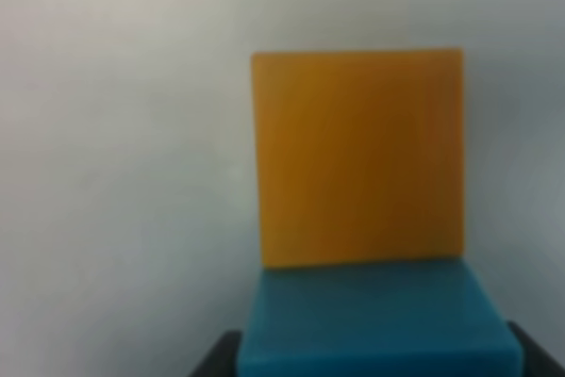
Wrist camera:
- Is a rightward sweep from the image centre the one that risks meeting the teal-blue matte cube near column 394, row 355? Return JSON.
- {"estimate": "yes"}
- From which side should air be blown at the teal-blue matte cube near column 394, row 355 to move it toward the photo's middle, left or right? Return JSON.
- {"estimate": "right"}
